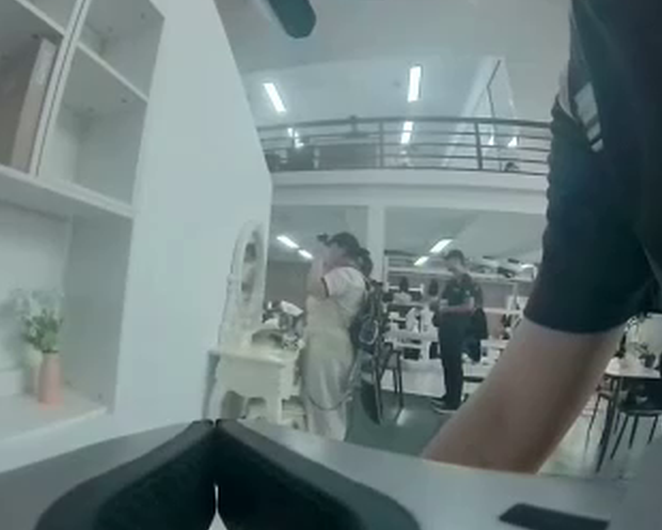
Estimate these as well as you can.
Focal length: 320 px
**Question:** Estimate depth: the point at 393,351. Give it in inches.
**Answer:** About 160.6 in.

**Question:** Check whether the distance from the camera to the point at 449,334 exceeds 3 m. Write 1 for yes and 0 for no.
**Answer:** 1

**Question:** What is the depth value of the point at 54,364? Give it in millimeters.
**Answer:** About 562 mm.

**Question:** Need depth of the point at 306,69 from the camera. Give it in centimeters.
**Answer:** About 518.8 cm.

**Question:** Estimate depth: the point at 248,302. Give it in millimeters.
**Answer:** About 2340 mm.

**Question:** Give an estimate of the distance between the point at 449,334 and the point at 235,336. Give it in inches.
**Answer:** About 118.2 in.

